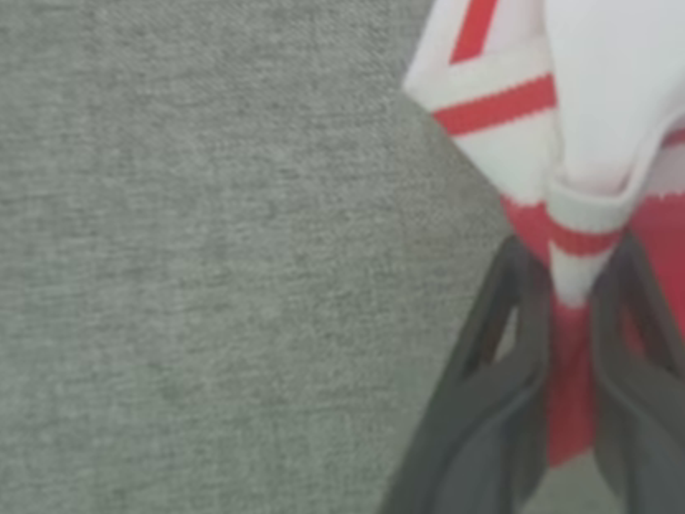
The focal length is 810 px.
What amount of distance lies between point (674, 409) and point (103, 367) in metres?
0.11

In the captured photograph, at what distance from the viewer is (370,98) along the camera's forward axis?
14.4cm

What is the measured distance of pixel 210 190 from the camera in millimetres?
150

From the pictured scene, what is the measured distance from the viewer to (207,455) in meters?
0.15

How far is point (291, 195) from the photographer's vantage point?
0.15 meters

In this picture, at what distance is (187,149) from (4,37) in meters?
0.04

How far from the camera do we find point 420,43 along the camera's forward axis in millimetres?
136

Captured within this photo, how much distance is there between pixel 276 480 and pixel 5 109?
0.255 feet

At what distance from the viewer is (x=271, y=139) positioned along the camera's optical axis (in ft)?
0.48

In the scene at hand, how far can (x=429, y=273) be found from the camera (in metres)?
0.14

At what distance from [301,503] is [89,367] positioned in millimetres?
41

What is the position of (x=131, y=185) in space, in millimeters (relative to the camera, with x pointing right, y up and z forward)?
(-34, 12, 153)

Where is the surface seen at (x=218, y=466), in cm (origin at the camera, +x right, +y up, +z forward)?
(-1.9, -3.4, 14.8)

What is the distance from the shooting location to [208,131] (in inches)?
5.92

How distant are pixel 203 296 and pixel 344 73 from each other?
4.4 cm

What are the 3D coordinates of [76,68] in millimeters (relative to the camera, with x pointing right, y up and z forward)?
(-44, 33, 156)

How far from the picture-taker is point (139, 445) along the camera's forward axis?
0.495ft
